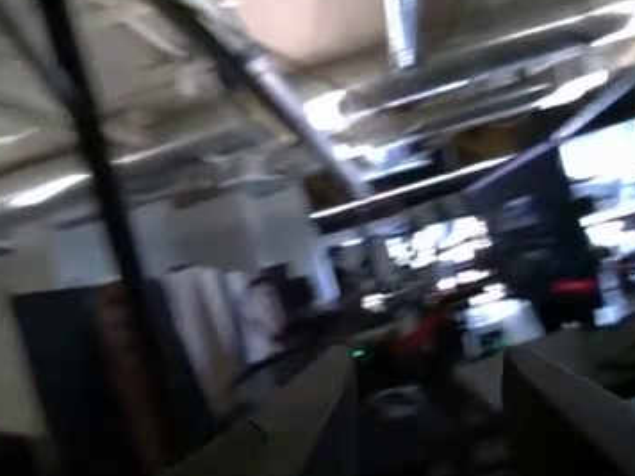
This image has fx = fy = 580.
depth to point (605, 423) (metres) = 0.068
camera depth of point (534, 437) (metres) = 0.084
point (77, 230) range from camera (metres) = 4.878
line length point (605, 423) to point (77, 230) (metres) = 5.183
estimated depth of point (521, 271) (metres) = 1.475
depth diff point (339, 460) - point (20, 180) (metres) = -4.415
